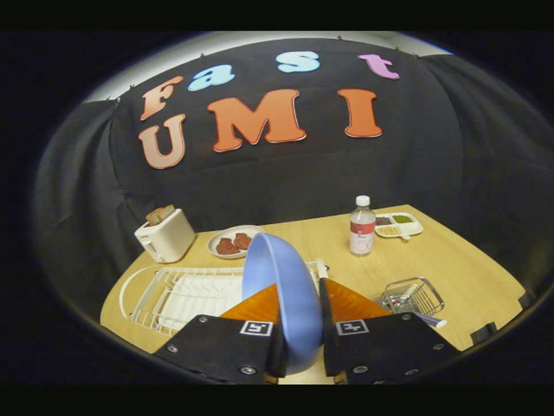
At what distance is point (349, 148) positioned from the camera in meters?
0.63

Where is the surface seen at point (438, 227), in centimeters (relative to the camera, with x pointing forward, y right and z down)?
(45.9, 53.7, 7.1)

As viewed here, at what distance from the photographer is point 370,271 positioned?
368 millimetres

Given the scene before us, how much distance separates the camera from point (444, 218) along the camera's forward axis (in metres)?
0.67

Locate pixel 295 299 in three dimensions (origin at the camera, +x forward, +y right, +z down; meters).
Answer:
(0.097, 0.009, 0.061)

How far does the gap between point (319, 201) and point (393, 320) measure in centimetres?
67.7

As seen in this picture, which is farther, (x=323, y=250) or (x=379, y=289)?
(x=323, y=250)

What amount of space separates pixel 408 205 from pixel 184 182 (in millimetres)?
972

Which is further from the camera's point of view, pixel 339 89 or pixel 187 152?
pixel 187 152

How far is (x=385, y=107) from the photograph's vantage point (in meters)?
0.54

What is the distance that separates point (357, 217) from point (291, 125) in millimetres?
451

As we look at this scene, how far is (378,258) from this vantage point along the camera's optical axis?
40.3 cm

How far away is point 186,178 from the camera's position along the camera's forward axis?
29.18 inches

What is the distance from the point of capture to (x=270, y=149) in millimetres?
663

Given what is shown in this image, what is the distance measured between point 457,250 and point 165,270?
2.646 ft

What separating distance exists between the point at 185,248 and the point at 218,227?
0.786ft

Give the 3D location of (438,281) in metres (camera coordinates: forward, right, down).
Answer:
(0.269, 0.347, 0.182)

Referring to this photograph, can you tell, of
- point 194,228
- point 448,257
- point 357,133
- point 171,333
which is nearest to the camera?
point 171,333

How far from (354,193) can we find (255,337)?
715 mm

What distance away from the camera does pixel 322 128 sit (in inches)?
24.08

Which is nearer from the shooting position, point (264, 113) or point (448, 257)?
point (448, 257)

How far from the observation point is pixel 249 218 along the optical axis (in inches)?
30.86

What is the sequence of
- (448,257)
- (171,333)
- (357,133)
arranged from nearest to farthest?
(171,333) → (448,257) → (357,133)
